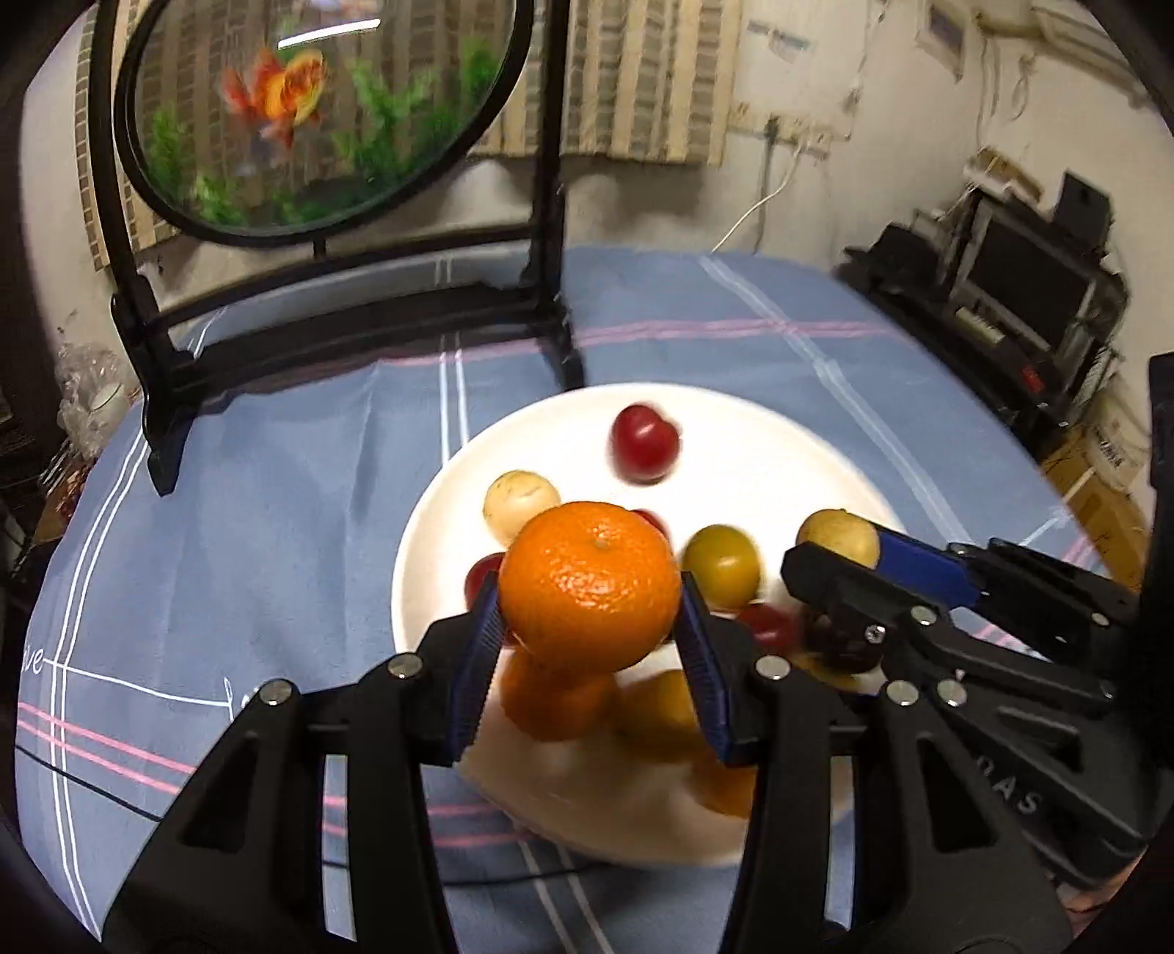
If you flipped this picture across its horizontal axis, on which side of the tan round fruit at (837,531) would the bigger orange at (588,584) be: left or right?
left
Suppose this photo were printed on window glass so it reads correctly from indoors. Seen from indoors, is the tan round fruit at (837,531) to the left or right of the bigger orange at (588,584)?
right
